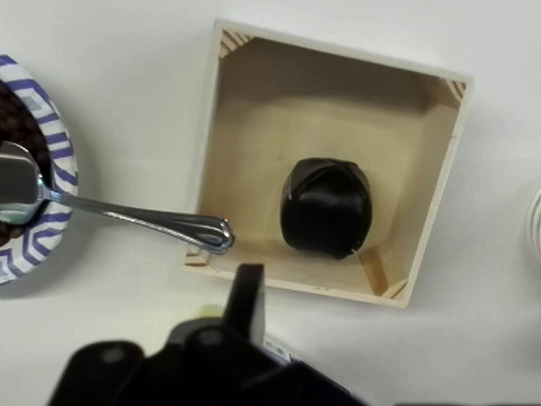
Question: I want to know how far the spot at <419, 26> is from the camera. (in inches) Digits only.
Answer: 12.7

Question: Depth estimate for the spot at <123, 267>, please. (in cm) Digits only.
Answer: 36.7

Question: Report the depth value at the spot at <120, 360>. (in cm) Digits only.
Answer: 10.6

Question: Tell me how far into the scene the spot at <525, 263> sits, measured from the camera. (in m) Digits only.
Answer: 0.369

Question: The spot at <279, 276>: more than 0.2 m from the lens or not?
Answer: Yep.

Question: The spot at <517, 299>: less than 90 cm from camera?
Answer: Yep.

